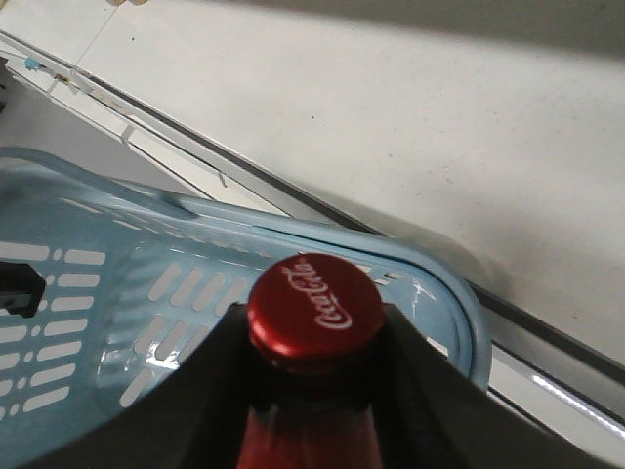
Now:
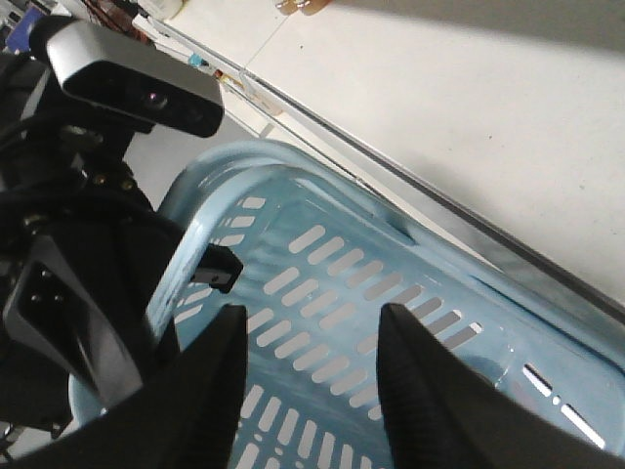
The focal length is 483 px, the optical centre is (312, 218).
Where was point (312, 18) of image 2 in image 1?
[142, 7]
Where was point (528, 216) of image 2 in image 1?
[349, 188]
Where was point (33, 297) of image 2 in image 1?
moved
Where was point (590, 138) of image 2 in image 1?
[394, 109]
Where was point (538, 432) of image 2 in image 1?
on the gripper
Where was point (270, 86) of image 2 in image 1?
[106, 82]
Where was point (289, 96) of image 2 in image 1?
[125, 91]
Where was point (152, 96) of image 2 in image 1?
moved
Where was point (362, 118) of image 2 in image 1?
[198, 108]
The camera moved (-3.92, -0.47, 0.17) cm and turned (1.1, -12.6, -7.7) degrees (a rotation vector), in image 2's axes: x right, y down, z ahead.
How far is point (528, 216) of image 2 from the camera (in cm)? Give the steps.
Same point in image 1: (349, 188)
Lens distortion: small
With the camera's turn undone = (349, 188) rotated by (-1.1, 12.6, 7.7) degrees = (462, 209)
Shift in x = 462 − 528 = -66 px
Pixels from centre = 462 − 312 = 150 px
Depth = (focal length × move right − pixels from centre × move ahead) / shift = (483 × (-3.92) − 150 × 0.17) / (-66) = (-1893.36 − 25.5) / (-66) = -1918.86 / (-66) = 29.1 cm
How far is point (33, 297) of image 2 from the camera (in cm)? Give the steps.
Same point in image 1: it moved, so can't triangulate
Depth ≈ 18.0 cm
